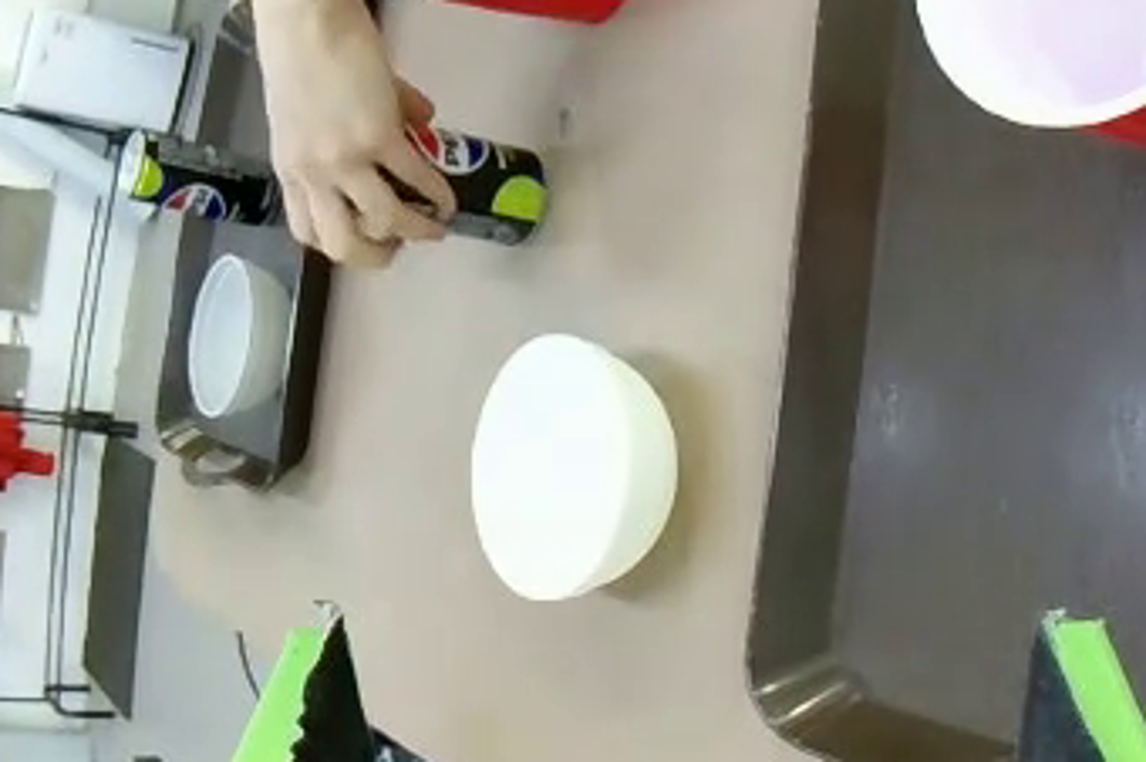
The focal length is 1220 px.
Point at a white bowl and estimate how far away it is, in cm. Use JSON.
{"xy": [574, 443], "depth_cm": 51.0}
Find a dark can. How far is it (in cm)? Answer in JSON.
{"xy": [170, 173], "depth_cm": 85.1}
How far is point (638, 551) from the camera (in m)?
0.49
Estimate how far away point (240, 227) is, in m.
0.93
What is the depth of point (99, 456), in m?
4.61
